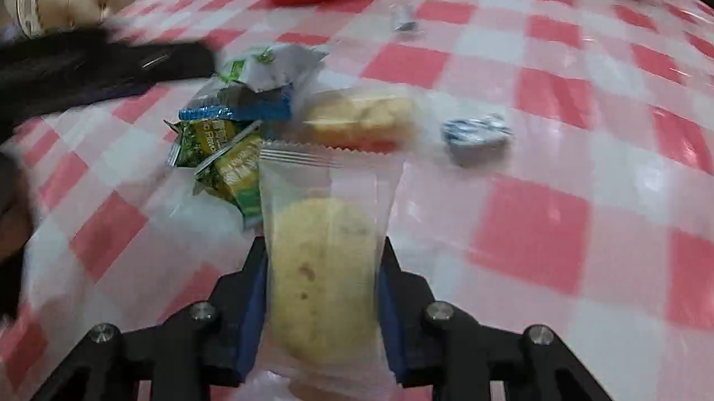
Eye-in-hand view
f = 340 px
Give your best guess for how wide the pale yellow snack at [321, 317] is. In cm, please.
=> Around 3.1cm
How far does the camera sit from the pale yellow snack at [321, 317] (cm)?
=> Around 9.4cm
